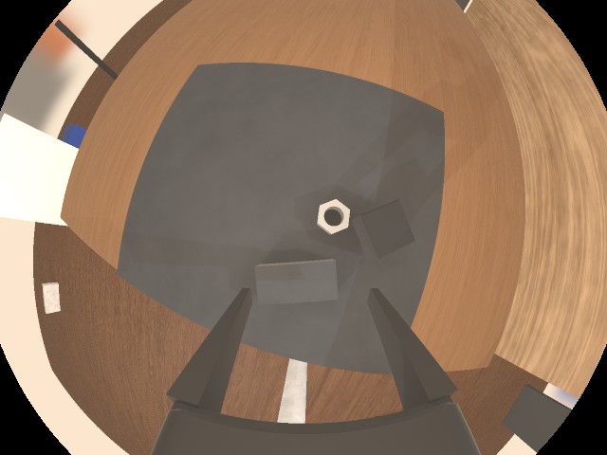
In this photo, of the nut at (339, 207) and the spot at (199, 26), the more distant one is the spot at (199, 26).
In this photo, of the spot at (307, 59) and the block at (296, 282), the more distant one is the spot at (307, 59).
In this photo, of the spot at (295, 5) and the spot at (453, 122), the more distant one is the spot at (295, 5).
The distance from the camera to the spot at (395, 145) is 228 mm.
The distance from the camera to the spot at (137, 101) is 257 mm.
